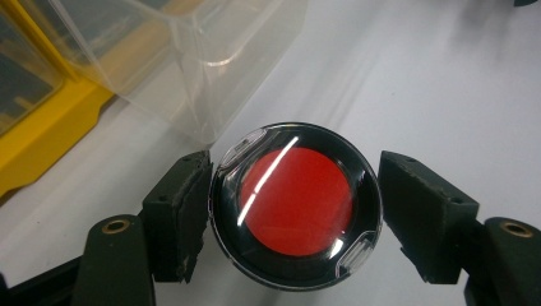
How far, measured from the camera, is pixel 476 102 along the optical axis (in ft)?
0.685

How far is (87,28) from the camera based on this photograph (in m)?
0.114

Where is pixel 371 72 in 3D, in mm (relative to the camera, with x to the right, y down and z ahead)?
(80, -65, 219)

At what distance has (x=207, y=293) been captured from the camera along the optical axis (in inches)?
5.50

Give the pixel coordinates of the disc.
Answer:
(294, 205)

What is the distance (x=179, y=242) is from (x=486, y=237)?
0.071m

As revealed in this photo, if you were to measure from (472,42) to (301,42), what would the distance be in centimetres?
15.2

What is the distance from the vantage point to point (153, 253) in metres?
0.068

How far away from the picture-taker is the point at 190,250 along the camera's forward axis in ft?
0.247

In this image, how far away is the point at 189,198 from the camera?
0.242 feet

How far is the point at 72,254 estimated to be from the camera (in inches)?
5.67

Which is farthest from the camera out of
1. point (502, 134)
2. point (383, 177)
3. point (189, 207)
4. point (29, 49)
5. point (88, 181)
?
point (502, 134)

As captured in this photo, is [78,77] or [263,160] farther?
[78,77]

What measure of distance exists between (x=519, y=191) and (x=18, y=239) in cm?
29.5

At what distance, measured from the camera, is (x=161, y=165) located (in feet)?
0.560

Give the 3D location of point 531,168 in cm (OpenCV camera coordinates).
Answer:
(17.4, 1.0, 18.3)

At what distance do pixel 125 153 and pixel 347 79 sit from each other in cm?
16.6

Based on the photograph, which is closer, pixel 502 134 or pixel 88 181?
pixel 88 181
